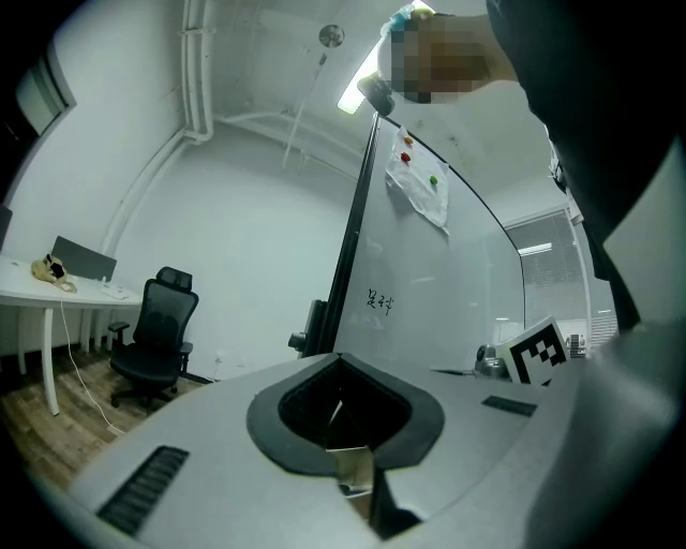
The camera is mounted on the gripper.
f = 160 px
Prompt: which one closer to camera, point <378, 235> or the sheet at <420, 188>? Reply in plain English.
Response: Point <378, 235>.

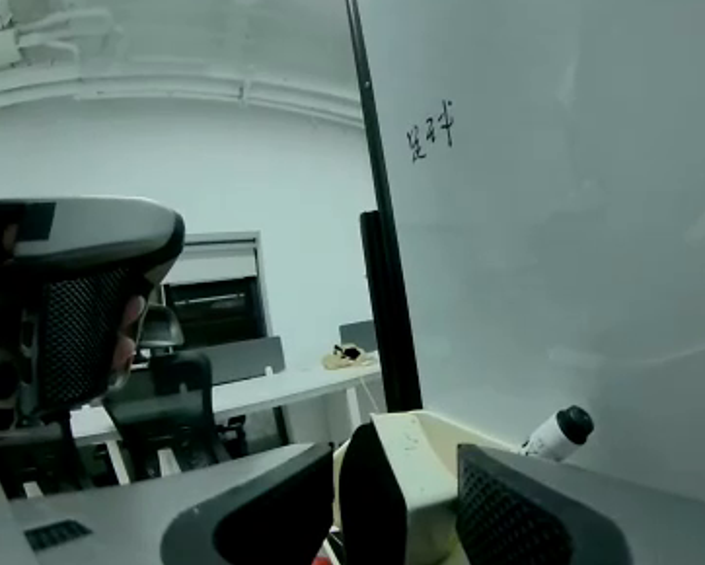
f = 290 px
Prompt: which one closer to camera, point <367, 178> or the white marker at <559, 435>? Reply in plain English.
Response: The white marker at <559, 435>.

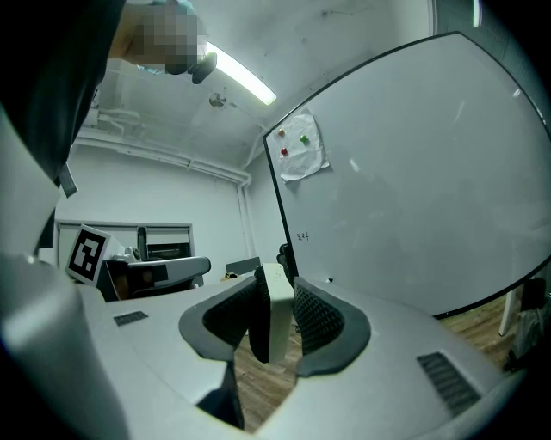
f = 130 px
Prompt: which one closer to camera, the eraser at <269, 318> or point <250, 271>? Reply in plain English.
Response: The eraser at <269, 318>.

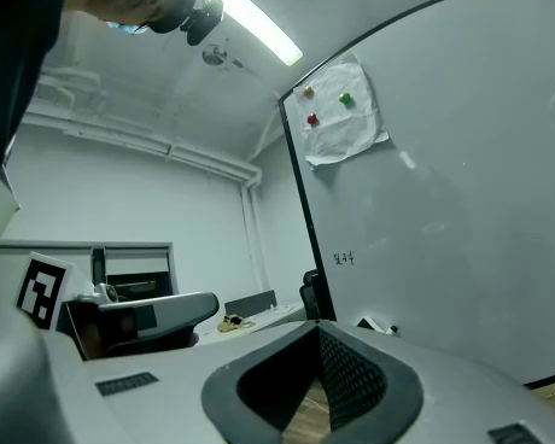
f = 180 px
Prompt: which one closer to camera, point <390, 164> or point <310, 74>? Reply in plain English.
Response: Point <390, 164>.

